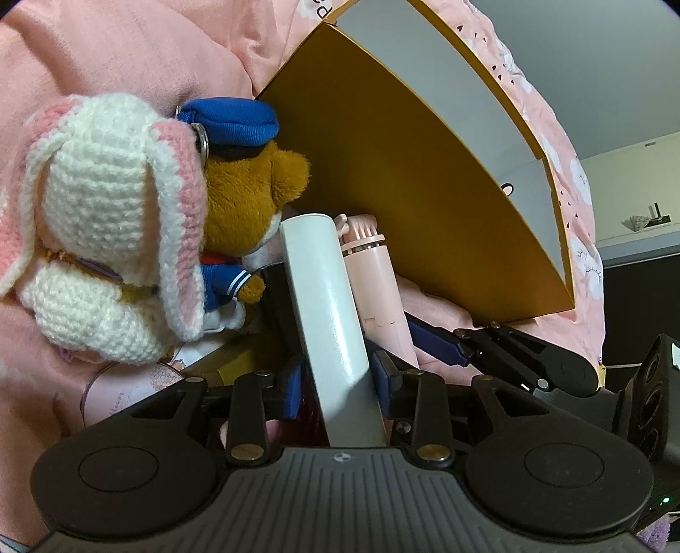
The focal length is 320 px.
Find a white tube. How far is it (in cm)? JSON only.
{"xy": [329, 327], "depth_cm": 13.2}
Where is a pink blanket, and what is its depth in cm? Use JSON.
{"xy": [168, 52], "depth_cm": 10.2}
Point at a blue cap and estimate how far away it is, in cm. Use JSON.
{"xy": [232, 121], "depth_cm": 10.6}
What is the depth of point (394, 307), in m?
0.17
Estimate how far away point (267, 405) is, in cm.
9.6
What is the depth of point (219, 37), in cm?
15.4
